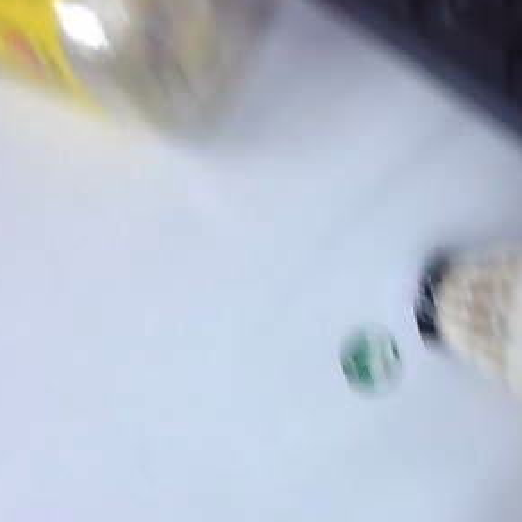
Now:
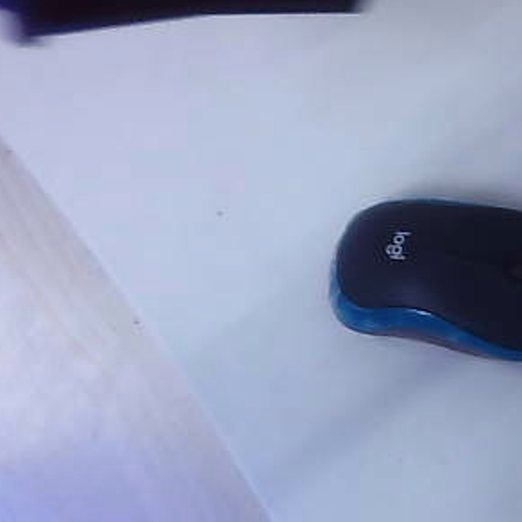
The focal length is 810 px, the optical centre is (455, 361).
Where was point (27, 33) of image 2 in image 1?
out of view
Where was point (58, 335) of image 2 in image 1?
out of view
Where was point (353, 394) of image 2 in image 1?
out of view
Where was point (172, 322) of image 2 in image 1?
out of view
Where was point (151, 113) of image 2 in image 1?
out of view
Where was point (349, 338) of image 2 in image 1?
out of view
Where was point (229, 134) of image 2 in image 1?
out of view
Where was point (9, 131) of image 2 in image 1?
out of view
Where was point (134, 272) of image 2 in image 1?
out of view
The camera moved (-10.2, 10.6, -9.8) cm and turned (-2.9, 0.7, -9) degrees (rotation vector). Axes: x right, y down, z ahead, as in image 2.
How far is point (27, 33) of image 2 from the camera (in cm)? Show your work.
Match in image 1: out of view, so can't triangulate
Depth by eye ≈ 19.4 cm
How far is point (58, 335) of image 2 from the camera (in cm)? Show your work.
Match in image 1: out of view, so can't triangulate
Depth by eye ≈ 40.9 cm
